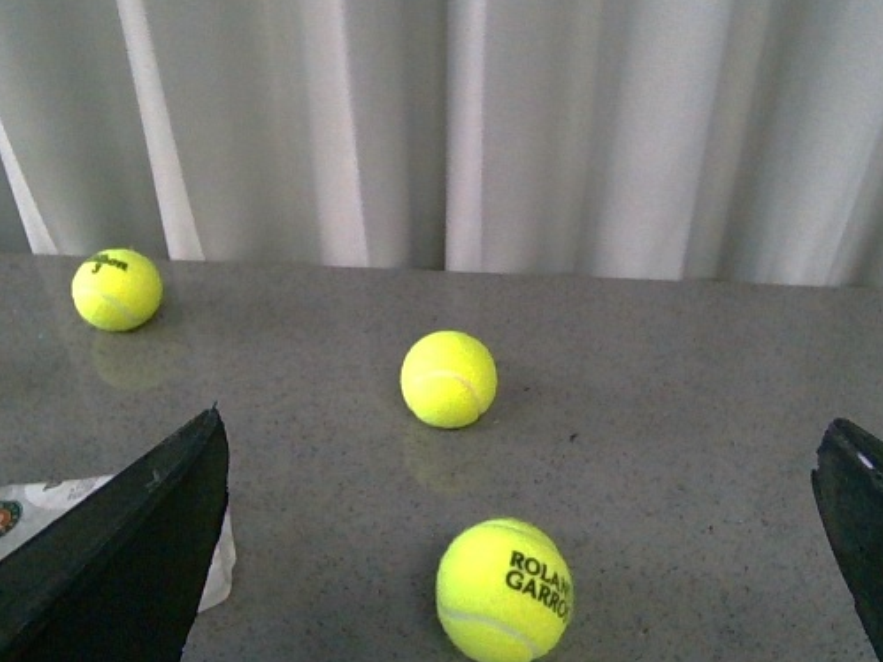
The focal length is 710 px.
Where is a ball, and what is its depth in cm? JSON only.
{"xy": [505, 585], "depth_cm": 32.2}
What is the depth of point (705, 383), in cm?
55.3
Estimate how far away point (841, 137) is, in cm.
61.6
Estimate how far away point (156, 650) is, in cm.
8.2
